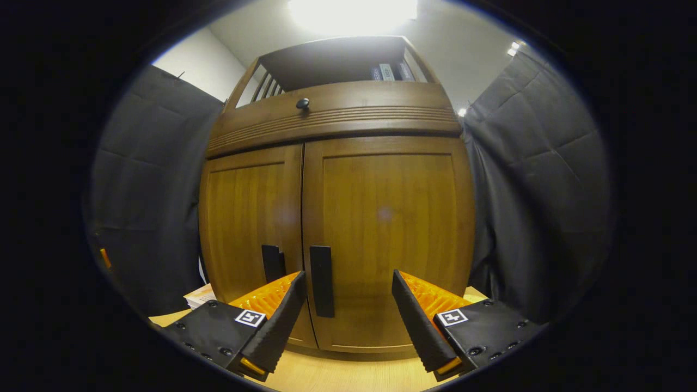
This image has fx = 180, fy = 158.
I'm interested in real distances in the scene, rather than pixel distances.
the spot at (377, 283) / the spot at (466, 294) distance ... 29 inches.
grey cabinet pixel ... Grey cabinet not found.
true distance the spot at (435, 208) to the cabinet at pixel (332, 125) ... 9 inches.
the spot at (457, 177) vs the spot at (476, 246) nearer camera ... The spot at (457, 177).
